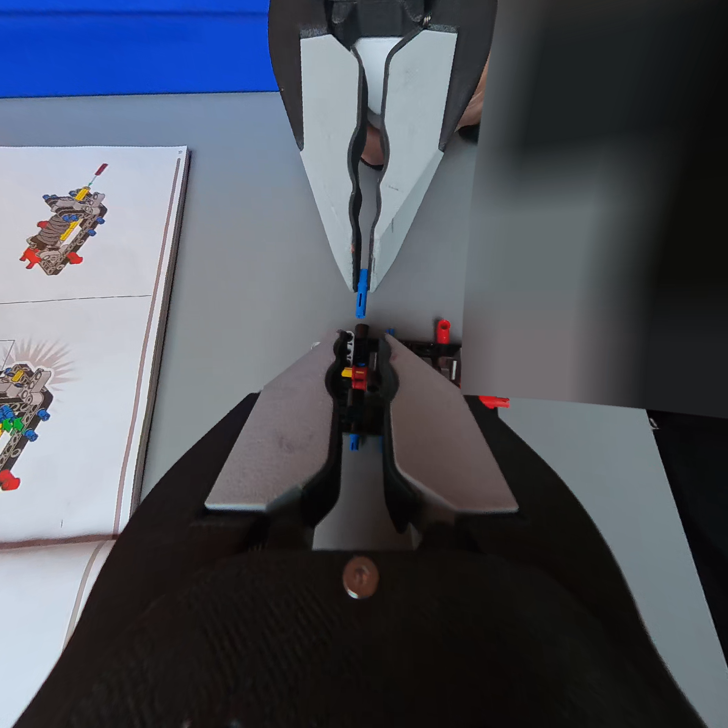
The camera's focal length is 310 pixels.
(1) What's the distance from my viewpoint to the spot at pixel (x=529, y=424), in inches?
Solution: 7
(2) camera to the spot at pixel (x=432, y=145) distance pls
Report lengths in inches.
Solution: 5
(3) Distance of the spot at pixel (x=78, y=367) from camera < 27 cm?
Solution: Yes
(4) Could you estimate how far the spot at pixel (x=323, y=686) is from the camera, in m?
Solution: 0.04
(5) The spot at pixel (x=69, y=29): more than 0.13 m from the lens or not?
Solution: Yes
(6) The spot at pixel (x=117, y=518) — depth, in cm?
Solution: 14
